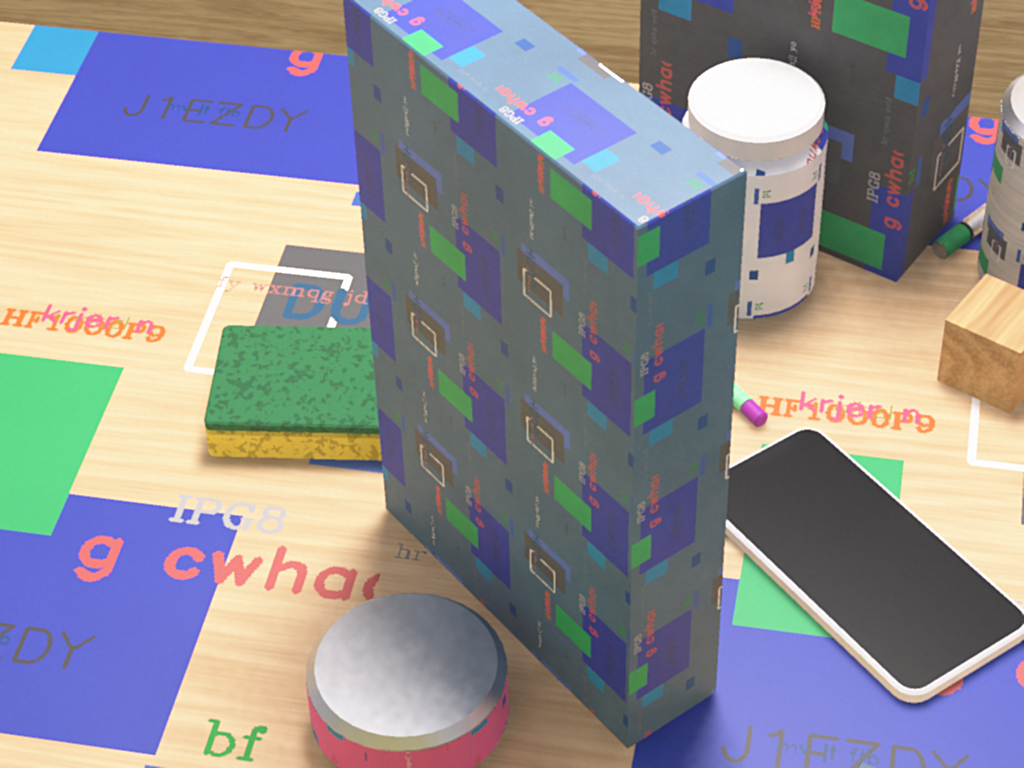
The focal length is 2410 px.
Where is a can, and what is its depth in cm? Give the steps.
Pixel: (408, 685)
Edges: (306, 680), (507, 680)
Span in the image = 507 - 306 = 201 px
Real span: about 8.4 cm
Distance = focal length * real span / span in the image = 2410 * 8.4 / 201 = 100.7 cm
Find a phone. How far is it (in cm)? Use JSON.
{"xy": [867, 566], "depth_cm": 108.0}
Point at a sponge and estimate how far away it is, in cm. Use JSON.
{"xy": [293, 394], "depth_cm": 114.3}
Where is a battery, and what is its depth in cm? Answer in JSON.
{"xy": [959, 234], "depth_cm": 123.9}
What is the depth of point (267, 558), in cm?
110.2
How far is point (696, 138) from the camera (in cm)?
85.2
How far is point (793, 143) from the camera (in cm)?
113.3
